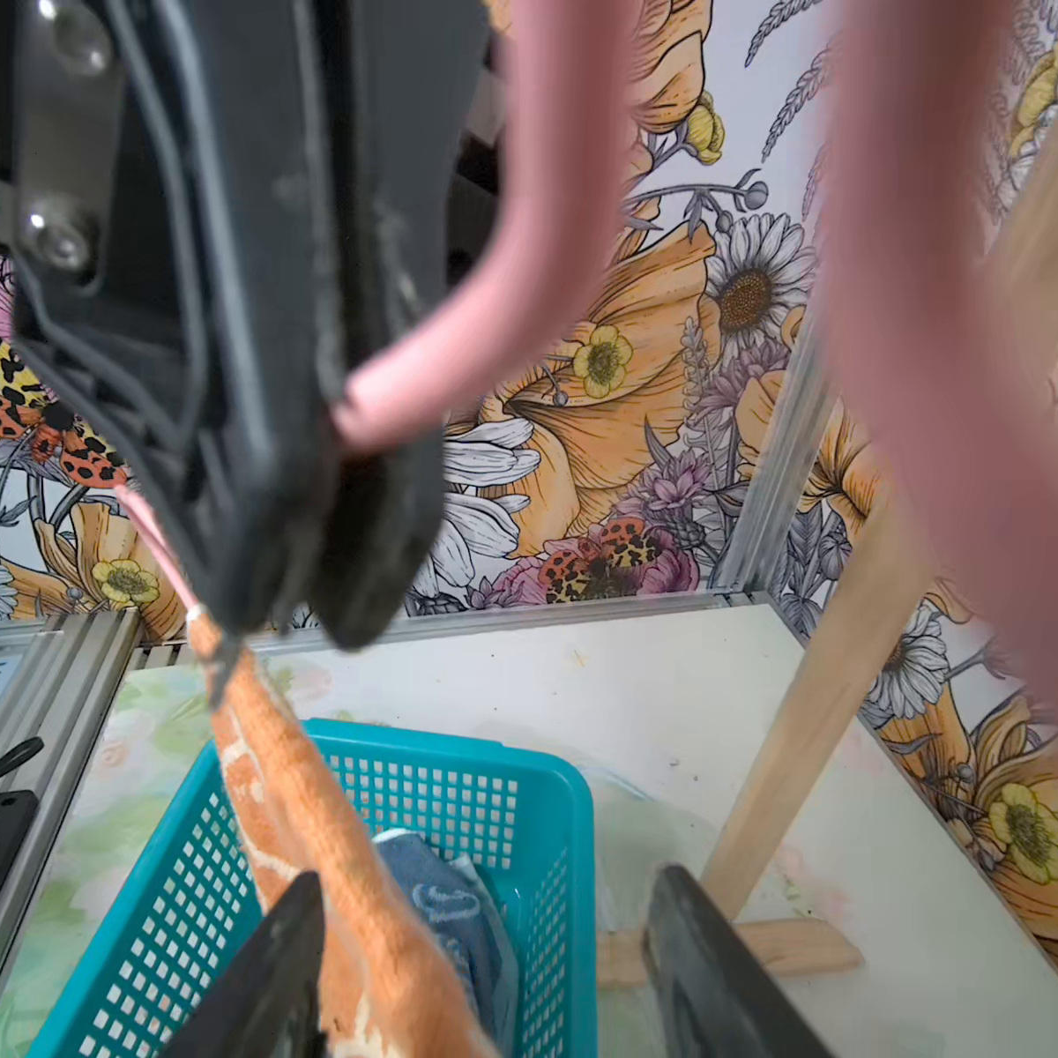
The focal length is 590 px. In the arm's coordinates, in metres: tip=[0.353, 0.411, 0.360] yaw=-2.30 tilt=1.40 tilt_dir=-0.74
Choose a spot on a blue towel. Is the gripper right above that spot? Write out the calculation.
Blue towel: at (443, 887)
Going straight down, the gripper lands: below the image
Error right in the image: about -0.021 m
Error up in the image: about 0.151 m
Image right, in the arm's axes = (cos(yaw), sin(yaw)) = (cos(-2.30), sin(-2.30)) = (-0.666, -0.746)
Image up, in the arm's axes = (-sin(yaw), cos(yaw)) = (0.746, -0.666)
Move = error right * image right + error up * image up = -0.021 * (-0.666, -0.746) + 0.151 * (0.746, -0.666) = (0.127, -0.085) m
Goal = tip + move = (0.353, 0.411) + (0.127, -0.085) = (0.480, 0.326) m
Distance to move = sqrt(0.127^2 + (-0.085)^2) = 0.153 m
Lined up (within 0.02 m)? 0.153 >= 0.02, so no
